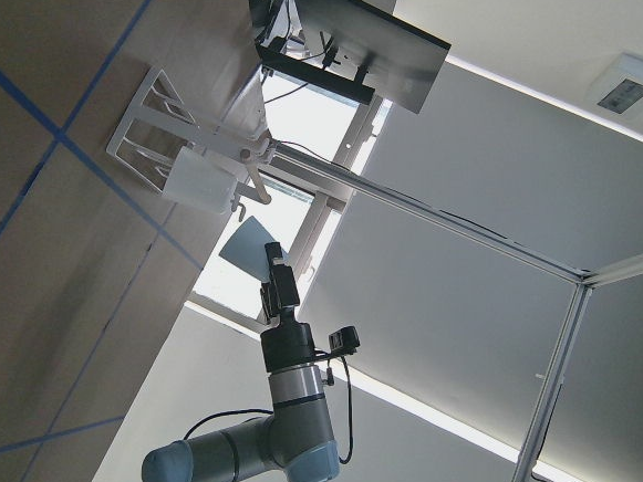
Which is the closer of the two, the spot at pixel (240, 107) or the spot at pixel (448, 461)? spot at pixel (240, 107)
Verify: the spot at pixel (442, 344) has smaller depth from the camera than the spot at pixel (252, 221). No.
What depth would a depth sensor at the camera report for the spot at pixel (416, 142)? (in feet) 9.2
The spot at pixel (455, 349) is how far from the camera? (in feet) 8.3
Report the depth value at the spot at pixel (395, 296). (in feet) 8.5
